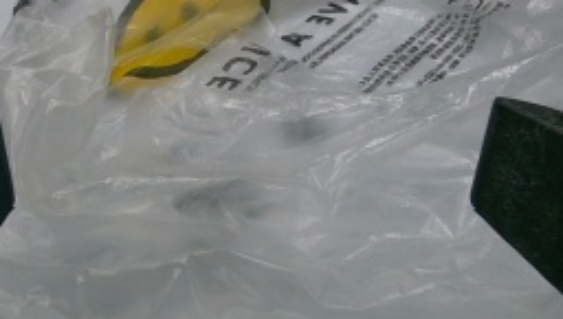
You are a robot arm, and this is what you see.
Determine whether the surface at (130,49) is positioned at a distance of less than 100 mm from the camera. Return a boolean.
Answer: False
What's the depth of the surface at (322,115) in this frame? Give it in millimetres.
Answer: 207 mm.
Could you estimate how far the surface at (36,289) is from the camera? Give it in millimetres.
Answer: Its depth is about 156 mm.
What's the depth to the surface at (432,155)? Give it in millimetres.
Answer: That's 194 mm.
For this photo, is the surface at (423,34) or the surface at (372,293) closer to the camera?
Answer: The surface at (372,293) is nearer.
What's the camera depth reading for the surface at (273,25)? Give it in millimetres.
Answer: I'd estimate 265 mm.
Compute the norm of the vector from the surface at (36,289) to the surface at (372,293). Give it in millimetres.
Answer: It comes to 111 mm.
